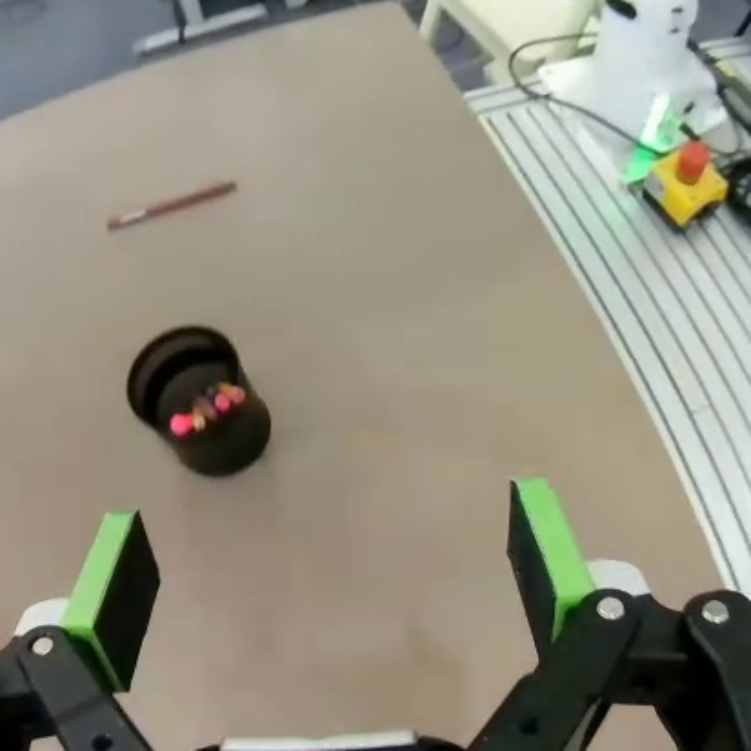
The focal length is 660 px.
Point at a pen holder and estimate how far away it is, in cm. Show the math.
Position in the image: (190, 377)
Edges: (149, 343), (258, 457)
Span in pixels = sqrt((258 - 149)^2 + (457 - 343)^2) = 158 px
True span ≈ 12.2 cm
Depth = focal length * true span / span in pixels = 660 * 12.2 / 158 = 51.0 cm
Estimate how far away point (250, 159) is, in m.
0.679
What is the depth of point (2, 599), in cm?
47.3
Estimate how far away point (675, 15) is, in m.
0.615
